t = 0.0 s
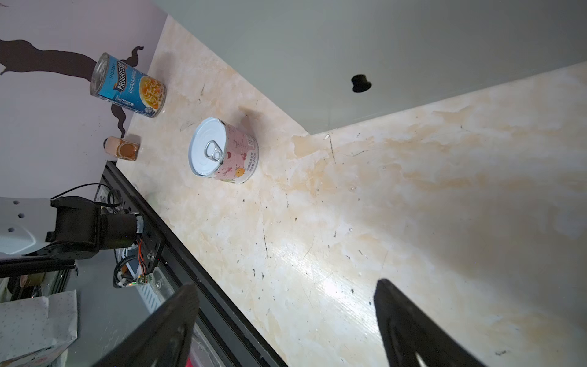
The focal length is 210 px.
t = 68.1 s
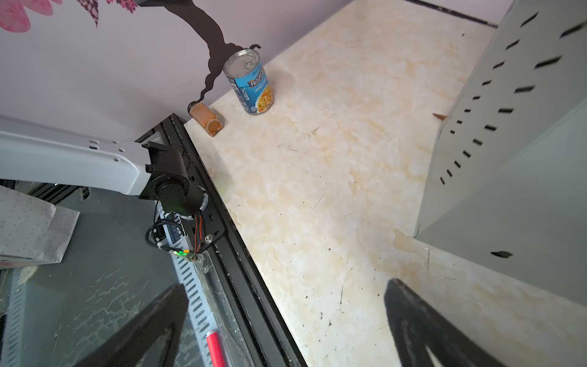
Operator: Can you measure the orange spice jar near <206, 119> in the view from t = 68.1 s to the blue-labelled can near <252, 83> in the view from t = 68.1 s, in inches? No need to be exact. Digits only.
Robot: 6
